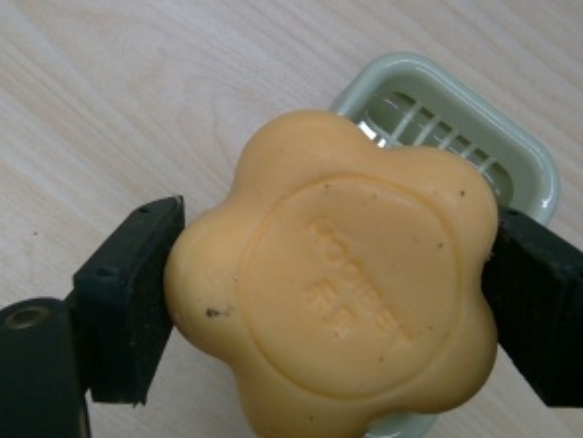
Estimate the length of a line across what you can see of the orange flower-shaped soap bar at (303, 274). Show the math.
Actual size ≈ 5.6 cm
Edge pixels: (166, 274), (478, 274)
Size in pixels = 478 - 166 = 312 px
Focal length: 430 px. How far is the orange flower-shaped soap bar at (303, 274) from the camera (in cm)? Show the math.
Depth = focal length * actual size / size in pixels = 430 * 5.6 / 312 = 7.7 cm
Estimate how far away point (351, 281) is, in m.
0.073
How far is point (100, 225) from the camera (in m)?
0.164
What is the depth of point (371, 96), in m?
0.155
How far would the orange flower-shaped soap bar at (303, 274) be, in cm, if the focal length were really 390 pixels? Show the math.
Depth = focal length * actual size / size in pixels = 390 * 5.6 / 312 = 7.0 cm
